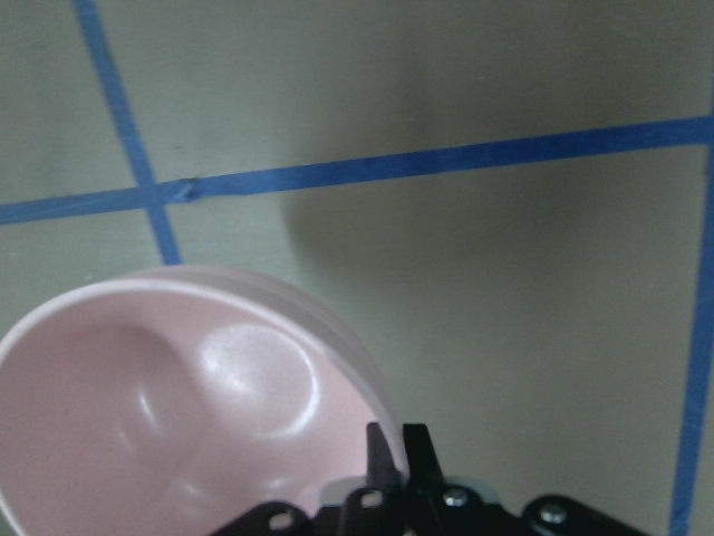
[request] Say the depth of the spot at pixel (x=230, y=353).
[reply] Approx. 186 millimeters.
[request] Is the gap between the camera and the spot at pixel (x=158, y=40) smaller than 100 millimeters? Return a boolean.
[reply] False
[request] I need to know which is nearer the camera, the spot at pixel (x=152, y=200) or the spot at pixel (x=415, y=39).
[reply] The spot at pixel (x=415, y=39).
